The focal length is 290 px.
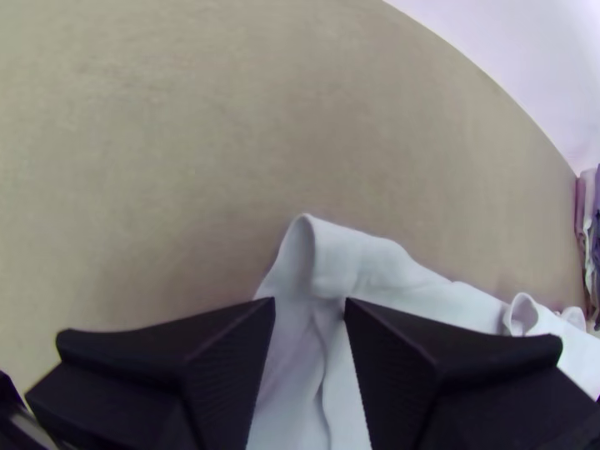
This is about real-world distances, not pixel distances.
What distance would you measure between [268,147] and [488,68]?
11.26 inches

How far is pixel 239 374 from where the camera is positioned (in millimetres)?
70

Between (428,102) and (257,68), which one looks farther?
(428,102)

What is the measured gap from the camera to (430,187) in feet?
0.531

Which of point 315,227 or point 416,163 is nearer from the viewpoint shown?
point 315,227

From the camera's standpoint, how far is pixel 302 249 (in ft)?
0.395

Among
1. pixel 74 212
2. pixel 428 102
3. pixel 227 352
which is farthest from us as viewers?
pixel 428 102

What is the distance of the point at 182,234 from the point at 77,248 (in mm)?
46

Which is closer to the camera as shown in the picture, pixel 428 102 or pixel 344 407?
pixel 344 407

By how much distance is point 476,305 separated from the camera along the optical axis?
15.9cm

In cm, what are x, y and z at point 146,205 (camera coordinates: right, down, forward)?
(-6.0, -0.8, 10.1)

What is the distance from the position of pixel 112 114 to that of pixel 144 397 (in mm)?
112

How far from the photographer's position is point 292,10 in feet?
0.453

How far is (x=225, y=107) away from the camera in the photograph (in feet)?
0.386

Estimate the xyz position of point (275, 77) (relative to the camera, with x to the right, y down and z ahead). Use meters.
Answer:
(-0.013, -0.073, 0.129)

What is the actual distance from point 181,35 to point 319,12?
88mm

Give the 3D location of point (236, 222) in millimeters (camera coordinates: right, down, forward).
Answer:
(-26, -1, 115)

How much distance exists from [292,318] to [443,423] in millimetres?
84

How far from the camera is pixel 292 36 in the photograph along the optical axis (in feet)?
0.446

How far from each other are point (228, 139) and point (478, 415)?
124 mm

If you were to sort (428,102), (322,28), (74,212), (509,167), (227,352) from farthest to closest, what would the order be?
(509,167) > (428,102) > (322,28) > (74,212) > (227,352)

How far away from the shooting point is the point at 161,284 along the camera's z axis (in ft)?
0.331

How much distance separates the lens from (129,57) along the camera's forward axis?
10.1 cm
